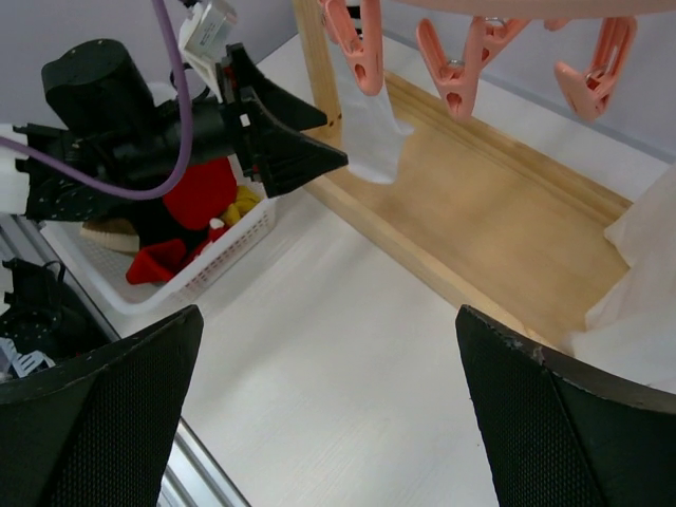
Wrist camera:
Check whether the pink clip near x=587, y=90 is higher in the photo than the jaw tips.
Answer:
Yes.
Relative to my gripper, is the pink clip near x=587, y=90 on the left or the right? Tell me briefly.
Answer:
Compared with the jaws, the pink clip near x=587, y=90 is off to the right.
